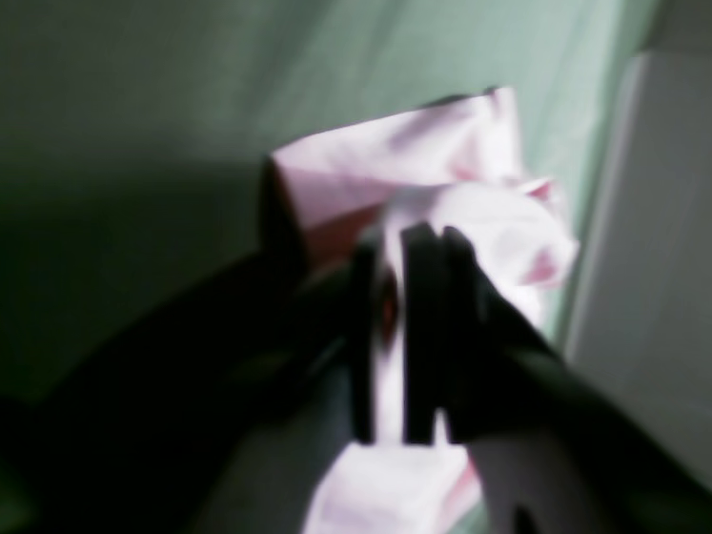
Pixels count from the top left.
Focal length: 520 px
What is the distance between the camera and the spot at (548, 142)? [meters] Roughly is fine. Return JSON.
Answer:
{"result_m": 0.43}
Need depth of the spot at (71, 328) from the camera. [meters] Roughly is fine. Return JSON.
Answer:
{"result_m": 0.18}
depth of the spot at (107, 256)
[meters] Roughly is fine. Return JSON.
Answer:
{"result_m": 0.18}
